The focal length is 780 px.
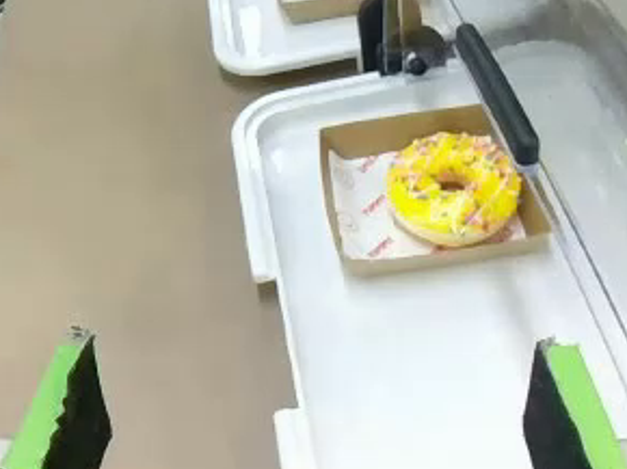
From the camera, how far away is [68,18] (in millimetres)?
791

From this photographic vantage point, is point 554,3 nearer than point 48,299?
Yes

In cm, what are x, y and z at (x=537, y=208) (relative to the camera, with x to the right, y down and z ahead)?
(15.3, -1.6, 52.2)

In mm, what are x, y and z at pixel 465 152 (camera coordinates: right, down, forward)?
(109, -57, 553)

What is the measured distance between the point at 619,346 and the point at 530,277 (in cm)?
7.7

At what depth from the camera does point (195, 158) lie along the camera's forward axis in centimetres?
63.3

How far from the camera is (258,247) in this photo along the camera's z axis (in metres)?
0.533

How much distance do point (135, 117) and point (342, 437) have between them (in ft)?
1.164

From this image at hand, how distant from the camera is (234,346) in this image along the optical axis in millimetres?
519

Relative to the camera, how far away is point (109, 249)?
58.3cm

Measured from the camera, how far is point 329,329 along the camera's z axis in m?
0.507

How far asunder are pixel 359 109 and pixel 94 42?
1.017ft

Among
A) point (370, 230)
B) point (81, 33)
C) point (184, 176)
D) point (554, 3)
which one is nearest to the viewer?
point (554, 3)

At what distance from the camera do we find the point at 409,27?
60.1 centimetres

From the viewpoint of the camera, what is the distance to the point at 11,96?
2.352 ft

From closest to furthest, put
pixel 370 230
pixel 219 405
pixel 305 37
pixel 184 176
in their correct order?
pixel 219 405
pixel 370 230
pixel 184 176
pixel 305 37

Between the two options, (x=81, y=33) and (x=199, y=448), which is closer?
(x=199, y=448)

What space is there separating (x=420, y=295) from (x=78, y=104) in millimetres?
373

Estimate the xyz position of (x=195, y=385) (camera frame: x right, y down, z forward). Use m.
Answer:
(-0.076, 0.100, 0.503)

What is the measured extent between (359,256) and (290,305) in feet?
0.190

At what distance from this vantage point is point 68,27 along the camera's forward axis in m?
0.779

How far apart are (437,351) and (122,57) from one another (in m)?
0.436

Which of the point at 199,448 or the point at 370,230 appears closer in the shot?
the point at 199,448
